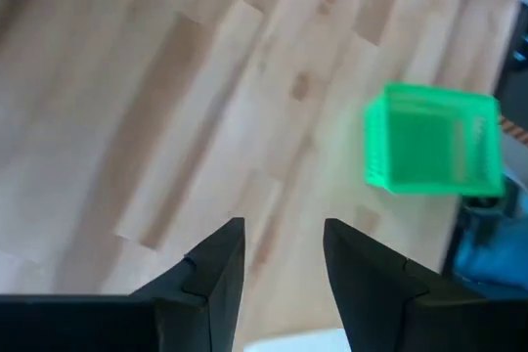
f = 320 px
> Across, is the green basket bigger than 25 cm?
a. No
b. Yes
a. No
